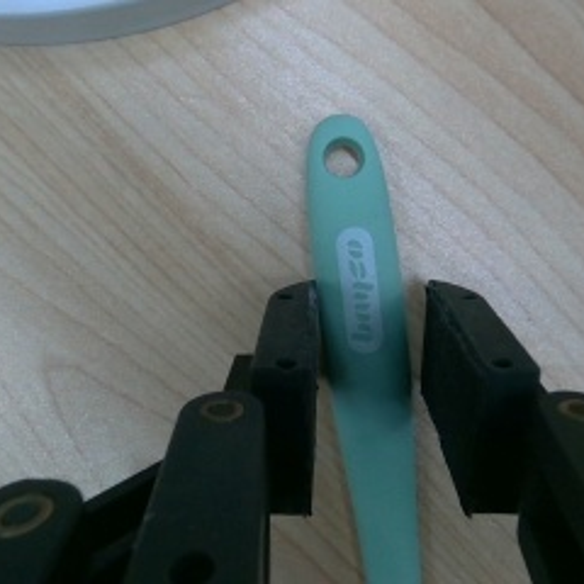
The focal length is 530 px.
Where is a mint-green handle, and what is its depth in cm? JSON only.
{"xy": [349, 200], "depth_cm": 10.4}
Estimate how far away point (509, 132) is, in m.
0.110
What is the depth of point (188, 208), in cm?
10.9
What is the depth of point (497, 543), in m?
0.116
